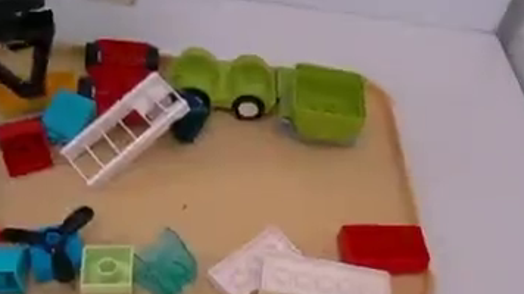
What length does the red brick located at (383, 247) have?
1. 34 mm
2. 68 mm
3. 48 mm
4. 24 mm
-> 2
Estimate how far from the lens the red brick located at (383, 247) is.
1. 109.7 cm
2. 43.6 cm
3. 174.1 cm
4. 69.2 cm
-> 2
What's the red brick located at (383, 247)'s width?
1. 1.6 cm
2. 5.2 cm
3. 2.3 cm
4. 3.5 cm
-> 4
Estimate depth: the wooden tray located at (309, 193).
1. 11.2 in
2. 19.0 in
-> 2
